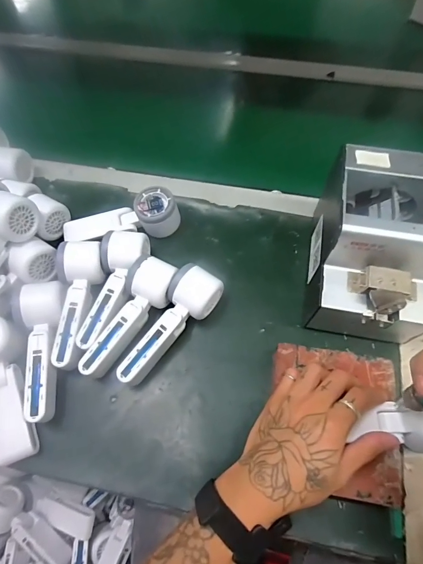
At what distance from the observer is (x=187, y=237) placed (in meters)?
0.507

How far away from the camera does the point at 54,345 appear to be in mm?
403

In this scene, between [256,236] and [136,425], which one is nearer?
[136,425]

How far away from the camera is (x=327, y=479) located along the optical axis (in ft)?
0.950

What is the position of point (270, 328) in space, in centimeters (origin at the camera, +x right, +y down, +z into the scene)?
(7.7, 6.0, 44.0)

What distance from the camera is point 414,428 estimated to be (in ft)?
1.091

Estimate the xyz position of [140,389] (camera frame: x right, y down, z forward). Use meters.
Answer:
(-0.088, 0.133, 0.418)

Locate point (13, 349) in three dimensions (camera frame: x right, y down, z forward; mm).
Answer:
(-235, 81, 403)

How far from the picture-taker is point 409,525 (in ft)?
1.147

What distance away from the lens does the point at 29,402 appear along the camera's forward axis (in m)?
0.377

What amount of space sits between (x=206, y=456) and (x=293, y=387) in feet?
0.430

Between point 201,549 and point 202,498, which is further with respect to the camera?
point 202,498

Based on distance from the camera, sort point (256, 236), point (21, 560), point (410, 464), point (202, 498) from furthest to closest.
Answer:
point (21, 560) > point (256, 236) > point (410, 464) > point (202, 498)

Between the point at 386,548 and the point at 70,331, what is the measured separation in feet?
1.344

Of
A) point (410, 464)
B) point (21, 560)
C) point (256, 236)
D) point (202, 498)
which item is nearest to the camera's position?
point (202, 498)

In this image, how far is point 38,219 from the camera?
17.38 inches

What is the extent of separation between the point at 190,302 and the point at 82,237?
0.617ft

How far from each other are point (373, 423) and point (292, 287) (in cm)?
19.4

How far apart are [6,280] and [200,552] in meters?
0.373

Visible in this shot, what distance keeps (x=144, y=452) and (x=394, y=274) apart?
1.113 ft

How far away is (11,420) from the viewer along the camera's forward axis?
373 mm

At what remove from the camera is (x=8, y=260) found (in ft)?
1.429

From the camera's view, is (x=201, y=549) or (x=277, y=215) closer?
(x=201, y=549)
